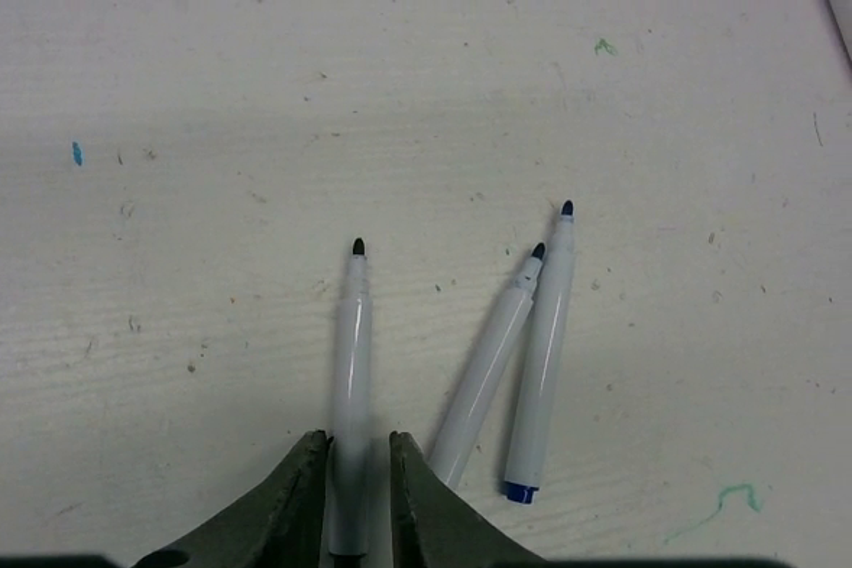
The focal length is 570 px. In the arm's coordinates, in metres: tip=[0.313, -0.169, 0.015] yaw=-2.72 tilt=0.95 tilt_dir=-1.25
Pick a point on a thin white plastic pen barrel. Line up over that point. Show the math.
Thin white plastic pen barrel: pixel (349, 534)
Going straight down, the gripper lands at: (364, 443)
Error right in the picture: about -0.004 m
Error up in the picture: about -0.023 m
Picture right, in the arm's axes = (cos(yaw), sin(yaw)) = (cos(-2.72), sin(-2.72)) = (-0.912, -0.409)
Picture up, in the arm's axes = (-sin(yaw), cos(yaw)) = (0.409, -0.912)
Move = error right * picture right + error up * picture up = -0.004 * (-0.912, -0.409) + (-0.023) * (0.409, -0.912) = (-0.006, 0.023) m
New position = tip + move = (0.313, -0.169) + (-0.006, 0.023) = (0.307, -0.146) m
Length of the move = sqrt((-0.006)^2 + 0.023^2) = 0.024 m
Lined up before the move (within 0.02 m)? 0.024 >= 0.02, so no
